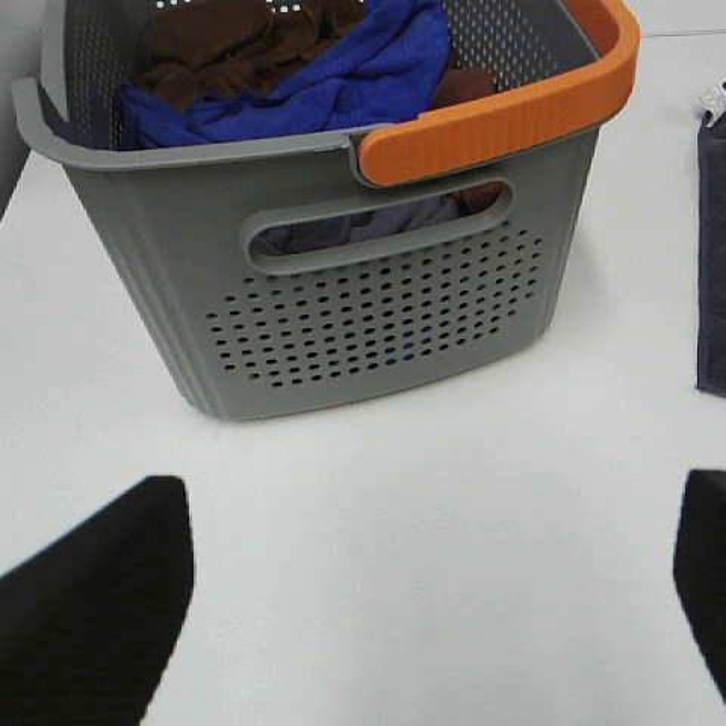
The forward offset of the grey basket near (374, 288) from the gripper's fingertips along the gripper's pointing direction is 24cm.
From the hand's current position, the grey basket near (374, 288) is to the left.
